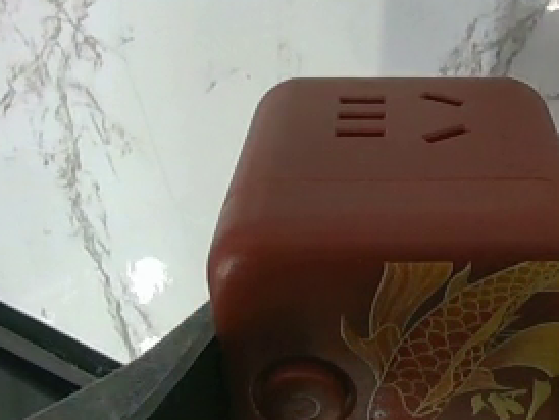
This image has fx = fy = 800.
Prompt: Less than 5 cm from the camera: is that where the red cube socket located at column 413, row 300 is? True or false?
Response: false

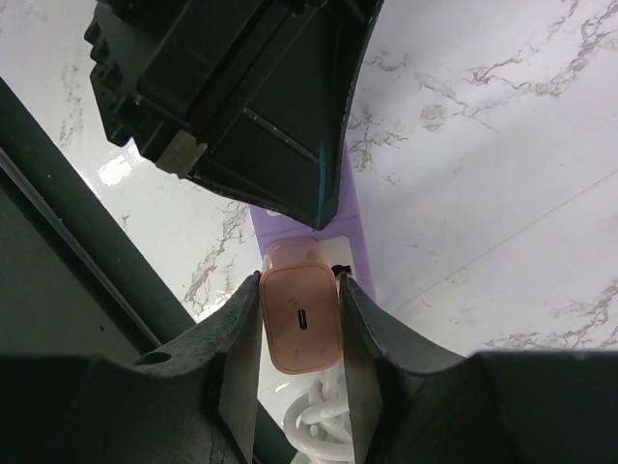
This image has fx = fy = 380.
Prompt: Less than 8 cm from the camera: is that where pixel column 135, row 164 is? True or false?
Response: false

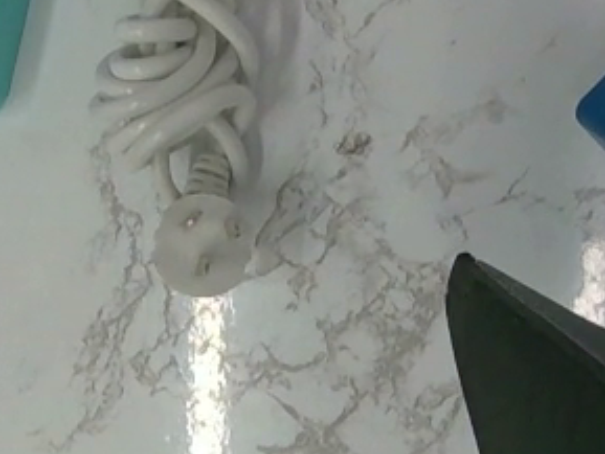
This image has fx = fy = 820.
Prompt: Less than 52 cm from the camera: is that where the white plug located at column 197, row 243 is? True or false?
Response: true

